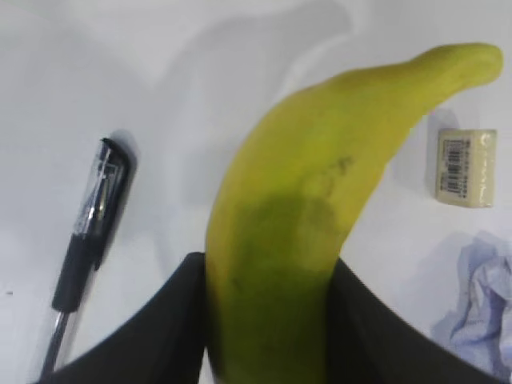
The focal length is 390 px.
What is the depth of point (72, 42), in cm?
14.7
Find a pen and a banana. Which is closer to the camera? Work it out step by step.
Pen: pixel (107, 184), depth ≈ 14.8 cm
Banana: pixel (301, 179), depth ≈ 8.8 cm
Comparison: 8.8 < 14.8
Answer: banana
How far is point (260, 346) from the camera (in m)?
0.089
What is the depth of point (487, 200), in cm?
15.8
